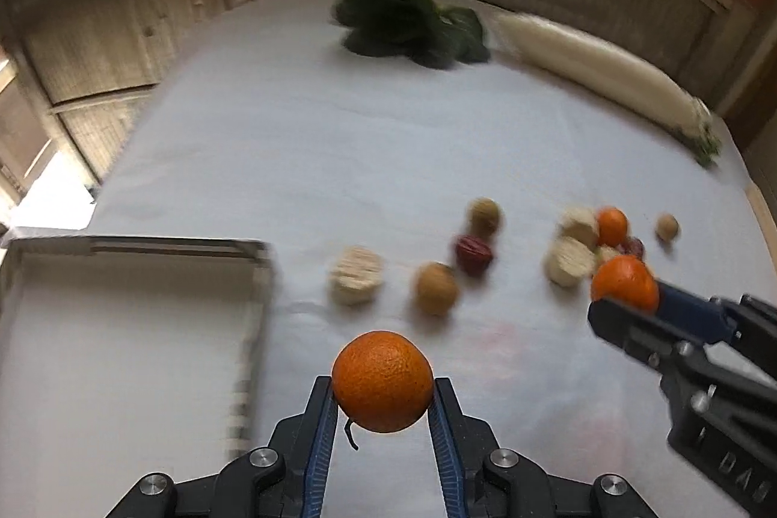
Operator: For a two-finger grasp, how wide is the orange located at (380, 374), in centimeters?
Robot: Approximately 2.9 cm
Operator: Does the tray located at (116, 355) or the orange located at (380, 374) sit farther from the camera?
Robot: The tray
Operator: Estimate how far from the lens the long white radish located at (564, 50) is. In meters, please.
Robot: Approximately 0.304 m
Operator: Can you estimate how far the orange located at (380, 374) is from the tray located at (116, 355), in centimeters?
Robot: Approximately 17.6 cm
